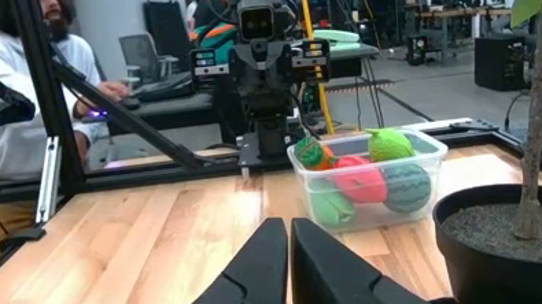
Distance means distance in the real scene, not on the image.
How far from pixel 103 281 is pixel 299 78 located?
35.4 centimetres

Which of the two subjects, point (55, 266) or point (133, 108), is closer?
point (55, 266)

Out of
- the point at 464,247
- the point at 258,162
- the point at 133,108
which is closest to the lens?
the point at 464,247

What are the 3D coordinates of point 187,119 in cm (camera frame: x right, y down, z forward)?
(-21.6, -8.2, 114.0)

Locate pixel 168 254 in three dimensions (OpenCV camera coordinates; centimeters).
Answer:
(-12.3, 12.1, 52.3)

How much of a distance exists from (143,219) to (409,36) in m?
4.914

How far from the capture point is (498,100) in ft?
12.837

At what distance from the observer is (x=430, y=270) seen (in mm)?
433

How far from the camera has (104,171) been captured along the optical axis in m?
0.822

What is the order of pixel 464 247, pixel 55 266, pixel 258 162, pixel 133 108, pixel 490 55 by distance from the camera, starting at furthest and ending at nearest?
1. pixel 490 55
2. pixel 133 108
3. pixel 258 162
4. pixel 55 266
5. pixel 464 247

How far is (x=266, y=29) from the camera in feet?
1.981

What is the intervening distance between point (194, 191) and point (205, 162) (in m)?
0.084

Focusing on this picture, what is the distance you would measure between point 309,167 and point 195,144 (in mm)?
653

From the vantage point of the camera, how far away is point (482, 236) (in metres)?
0.323

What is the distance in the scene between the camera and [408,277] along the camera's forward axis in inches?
16.80

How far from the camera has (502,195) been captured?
0.362 metres

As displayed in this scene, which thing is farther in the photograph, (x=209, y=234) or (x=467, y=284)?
(x=209, y=234)

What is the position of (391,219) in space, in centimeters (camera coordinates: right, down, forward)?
(13.9, 7.9, 52.2)

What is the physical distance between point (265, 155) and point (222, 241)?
0.254m

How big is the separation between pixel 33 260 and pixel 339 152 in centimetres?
41.7

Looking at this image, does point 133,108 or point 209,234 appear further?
point 133,108

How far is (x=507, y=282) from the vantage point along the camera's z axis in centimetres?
27.5

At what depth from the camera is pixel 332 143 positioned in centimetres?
60.1
